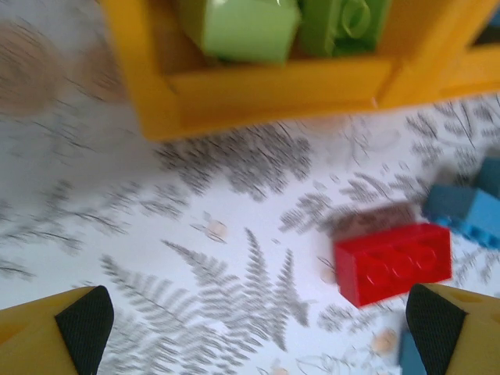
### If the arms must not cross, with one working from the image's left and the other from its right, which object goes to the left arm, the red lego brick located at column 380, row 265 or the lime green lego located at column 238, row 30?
The lime green lego.

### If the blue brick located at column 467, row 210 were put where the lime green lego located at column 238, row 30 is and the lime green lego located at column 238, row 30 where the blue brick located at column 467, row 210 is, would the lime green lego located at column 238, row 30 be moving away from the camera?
Yes.

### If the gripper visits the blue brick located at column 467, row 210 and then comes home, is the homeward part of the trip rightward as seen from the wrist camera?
No.

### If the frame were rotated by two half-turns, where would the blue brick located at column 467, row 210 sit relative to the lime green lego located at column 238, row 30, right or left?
Right.

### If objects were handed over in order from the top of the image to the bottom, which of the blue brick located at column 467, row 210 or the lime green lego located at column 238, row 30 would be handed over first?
The lime green lego.

